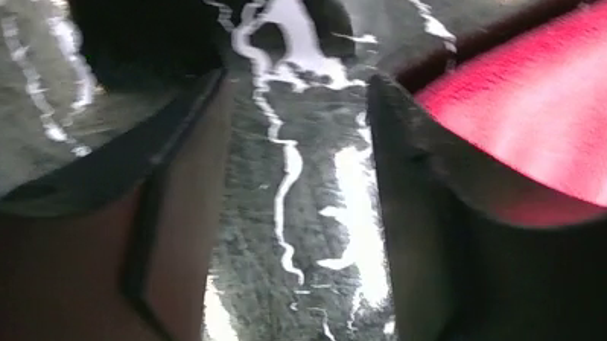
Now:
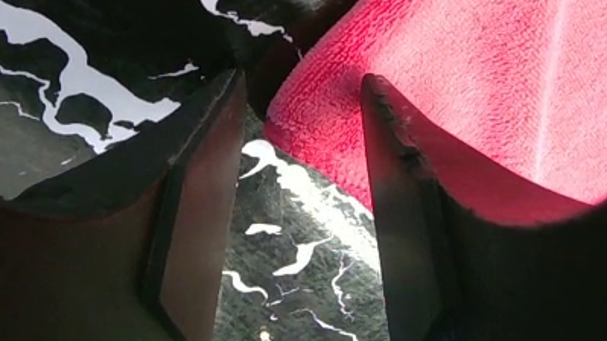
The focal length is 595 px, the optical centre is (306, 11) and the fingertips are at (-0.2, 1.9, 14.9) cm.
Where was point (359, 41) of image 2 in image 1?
[515, 69]
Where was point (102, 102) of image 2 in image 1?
[289, 39]
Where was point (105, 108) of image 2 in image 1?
[288, 46]
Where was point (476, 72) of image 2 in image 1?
[573, 137]
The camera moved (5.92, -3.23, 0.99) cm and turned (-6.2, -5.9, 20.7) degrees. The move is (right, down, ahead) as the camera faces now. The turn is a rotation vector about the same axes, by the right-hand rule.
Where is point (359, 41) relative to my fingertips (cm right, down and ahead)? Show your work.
In image 1: (515, 69)
Lens distortion: small
Corrected for the turn = (515, 69) rotated by (6.2, 5.9, -20.7) degrees = (582, -86)
Shift in x = 582 - 359 = 223 px
Pixels from centre = 582 - 306 = 276 px
Depth = (focal length * move right - pixels from centre * move ahead) / shift = (595 * 5.92 - 276 * 0.99) / 223 = (3522.4 - 273.24) / 223 = 3249.16 / 223 = 14.6 cm
Right of the camera = (x - centre x) * depth / focal length = (359 - 306) * 14.6 / 595 = 1.3 cm
Down from the camera = (y - centre y) * depth / focal length = (41 - 11) * 14.6 / 595 = 0.7 cm
Offset = (right, down, depth) - fingertips = (1.3, 0.7, 14.6) - (-0.2, 1.9, 14.9) = (1.5, -1.2, -0.3) cm
Would closing now pinch that exact spot? maybe
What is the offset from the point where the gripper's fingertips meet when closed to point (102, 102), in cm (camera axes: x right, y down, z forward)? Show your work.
In image 1: (289, 39)
Lens distortion: small
Corrected for the turn = (289, 39) rotated by (6.2, 5.9, -20.7) degrees = (349, -31)
Shift in x = 349 - 102 = 247 px
Pixels from centre = 349 - 306 = 43 px
Depth = (focal length * move right - pixels from centre * move ahead) / shift = (595 * 5.92 - 43 * 0.99) / 247 = (3522.4 - 42.57) / 247 = 3479.83 / 247 = 14.1 cm
Right of the camera = (x - centre x) * depth / focal length = (102 - 306) * 14.1 / 595 = -4.8 cm
Down from the camera = (y - centre y) * depth / focal length = (102 - 11) * 14.1 / 595 = 2.2 cm
Offset = (right, down, depth) - fingertips = (-4.8, 2.2, 14.1) - (-0.2, 1.9, 14.9) = (-4.6, 0.3, -0.8) cm
Would closing now pinch that exact spot? maybe
